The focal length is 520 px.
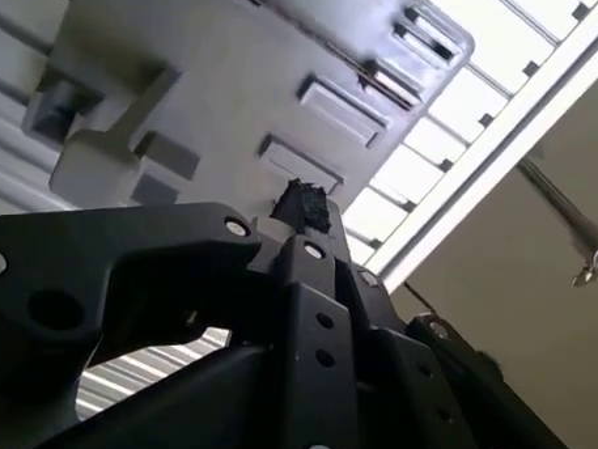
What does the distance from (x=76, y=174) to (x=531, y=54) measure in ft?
0.908

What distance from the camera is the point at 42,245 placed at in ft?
0.252

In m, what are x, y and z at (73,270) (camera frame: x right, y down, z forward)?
(-0.033, 0.007, 0.075)

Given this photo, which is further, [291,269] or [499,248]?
[499,248]

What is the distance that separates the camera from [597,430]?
5.887 ft

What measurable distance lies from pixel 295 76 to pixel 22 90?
0.584ft

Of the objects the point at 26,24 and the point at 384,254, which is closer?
the point at 26,24

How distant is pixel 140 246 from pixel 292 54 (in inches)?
10.00

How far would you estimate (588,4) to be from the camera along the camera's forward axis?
310 millimetres

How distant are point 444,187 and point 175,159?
7.44 inches

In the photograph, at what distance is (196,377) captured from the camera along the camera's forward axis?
0.076m

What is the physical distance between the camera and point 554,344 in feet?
5.162

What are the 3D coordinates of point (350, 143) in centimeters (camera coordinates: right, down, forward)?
(3.4, -5.4, 34.5)

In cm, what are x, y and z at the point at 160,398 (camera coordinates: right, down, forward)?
(-1.9, 2.4, 6.9)

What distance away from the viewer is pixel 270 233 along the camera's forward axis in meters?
0.128

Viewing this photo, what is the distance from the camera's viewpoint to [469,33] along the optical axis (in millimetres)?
310

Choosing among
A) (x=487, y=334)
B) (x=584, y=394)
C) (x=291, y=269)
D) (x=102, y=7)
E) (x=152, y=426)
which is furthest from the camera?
(x=584, y=394)

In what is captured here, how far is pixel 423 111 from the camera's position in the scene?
33.6cm

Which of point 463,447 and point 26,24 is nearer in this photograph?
point 463,447

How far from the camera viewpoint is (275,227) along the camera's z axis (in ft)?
0.433

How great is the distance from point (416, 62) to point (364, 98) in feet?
0.124

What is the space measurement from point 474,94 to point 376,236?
12.2 cm

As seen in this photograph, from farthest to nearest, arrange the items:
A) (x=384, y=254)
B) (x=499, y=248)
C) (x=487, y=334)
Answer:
(x=487, y=334)
(x=499, y=248)
(x=384, y=254)
